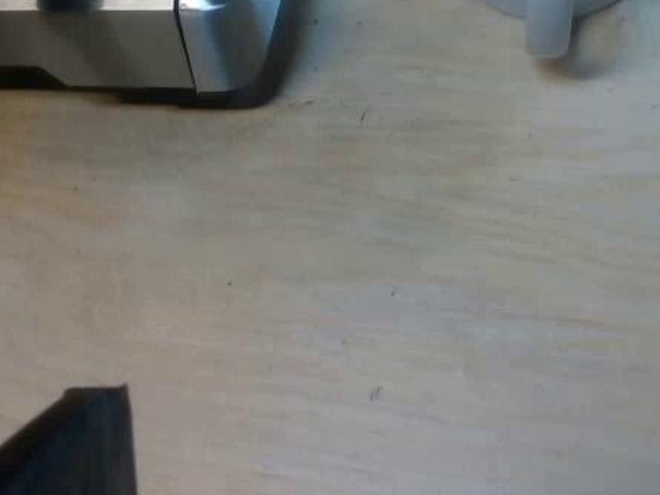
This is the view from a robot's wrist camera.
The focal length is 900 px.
distance to the surface at (614, 62) minus distance to the surface at (449, 463): 6.7 cm
sensor-to-surface at (397, 5) distance: 38.7 cm
the surface at (56, 133) distance to camera: 38.7 cm
